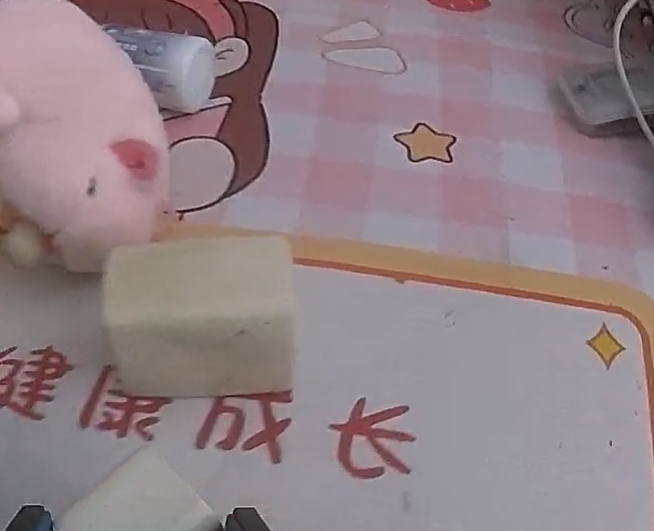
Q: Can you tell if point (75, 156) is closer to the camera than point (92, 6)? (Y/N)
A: Y
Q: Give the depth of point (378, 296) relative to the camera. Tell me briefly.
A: 25.2 centimetres from the camera.
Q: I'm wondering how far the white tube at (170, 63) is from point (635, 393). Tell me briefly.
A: Around 21.5 centimetres.
